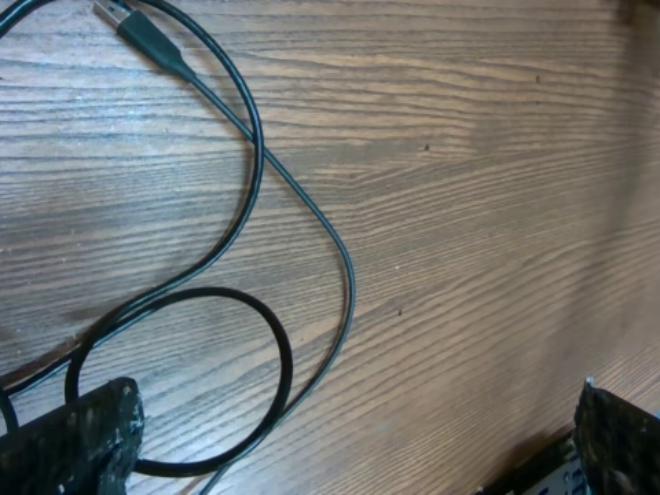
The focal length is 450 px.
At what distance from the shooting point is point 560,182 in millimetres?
392

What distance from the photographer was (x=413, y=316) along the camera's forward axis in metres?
0.328

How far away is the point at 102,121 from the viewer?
221 millimetres

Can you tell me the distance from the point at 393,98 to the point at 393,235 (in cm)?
9.3

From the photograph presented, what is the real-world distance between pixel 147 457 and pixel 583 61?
1.493 ft

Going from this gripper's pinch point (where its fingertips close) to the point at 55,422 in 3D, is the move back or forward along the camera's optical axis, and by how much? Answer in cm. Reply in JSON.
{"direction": "back", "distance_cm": 2.0}

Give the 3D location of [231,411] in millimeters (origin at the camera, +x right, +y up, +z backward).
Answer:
(-58, -98, -271)

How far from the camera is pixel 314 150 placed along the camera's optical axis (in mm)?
274

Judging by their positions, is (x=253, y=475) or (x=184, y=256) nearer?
(x=184, y=256)

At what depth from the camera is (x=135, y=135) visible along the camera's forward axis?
0.228 metres

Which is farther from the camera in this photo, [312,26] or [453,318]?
[453,318]

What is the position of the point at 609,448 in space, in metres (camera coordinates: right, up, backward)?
(0.052, -0.038, -0.079)

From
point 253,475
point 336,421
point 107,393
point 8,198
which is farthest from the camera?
point 336,421

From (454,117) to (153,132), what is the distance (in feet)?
0.674

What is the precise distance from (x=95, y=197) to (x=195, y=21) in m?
0.102

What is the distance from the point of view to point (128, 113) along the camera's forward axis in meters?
0.226

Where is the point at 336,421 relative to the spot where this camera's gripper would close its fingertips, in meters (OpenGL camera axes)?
(-0.002, -0.086, -0.213)

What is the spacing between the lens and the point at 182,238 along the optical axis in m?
0.245

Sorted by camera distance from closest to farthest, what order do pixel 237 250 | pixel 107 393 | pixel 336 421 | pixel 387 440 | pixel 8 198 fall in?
pixel 107 393 < pixel 8 198 < pixel 237 250 < pixel 336 421 < pixel 387 440

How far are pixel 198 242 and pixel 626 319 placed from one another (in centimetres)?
47.6

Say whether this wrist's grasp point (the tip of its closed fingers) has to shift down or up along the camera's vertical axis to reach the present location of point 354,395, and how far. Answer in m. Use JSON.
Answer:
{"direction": "down", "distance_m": 0.069}

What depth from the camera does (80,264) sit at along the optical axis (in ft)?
0.737

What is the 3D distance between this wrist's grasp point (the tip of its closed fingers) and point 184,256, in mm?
176

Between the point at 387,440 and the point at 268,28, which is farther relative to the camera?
the point at 387,440

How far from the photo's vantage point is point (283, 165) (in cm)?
26.6

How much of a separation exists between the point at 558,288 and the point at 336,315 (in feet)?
0.798

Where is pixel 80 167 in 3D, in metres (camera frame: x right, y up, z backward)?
(-0.117, 0.038, -0.219)
